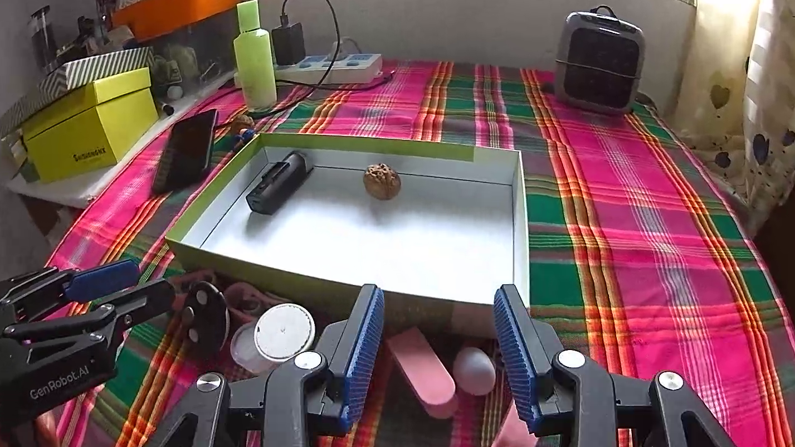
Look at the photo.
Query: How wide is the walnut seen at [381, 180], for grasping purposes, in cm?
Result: around 2.8 centimetres
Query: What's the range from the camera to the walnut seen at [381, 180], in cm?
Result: around 26.0 centimetres
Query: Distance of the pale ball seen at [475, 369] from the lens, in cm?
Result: around 14.9 centimetres
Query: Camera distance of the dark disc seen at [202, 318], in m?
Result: around 0.163 metres
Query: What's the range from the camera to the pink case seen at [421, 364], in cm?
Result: around 15.1 centimetres
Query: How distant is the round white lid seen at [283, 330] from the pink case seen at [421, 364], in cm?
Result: around 7.0 centimetres
